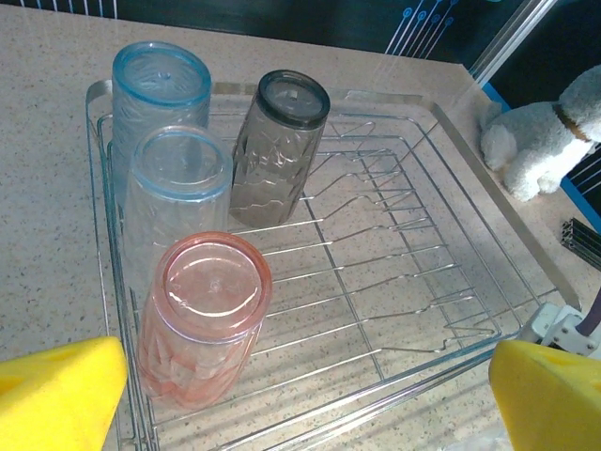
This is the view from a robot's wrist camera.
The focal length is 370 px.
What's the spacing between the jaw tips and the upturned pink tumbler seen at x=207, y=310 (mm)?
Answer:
approximately 97 mm
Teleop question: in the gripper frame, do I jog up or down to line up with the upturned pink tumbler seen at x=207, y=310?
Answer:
down
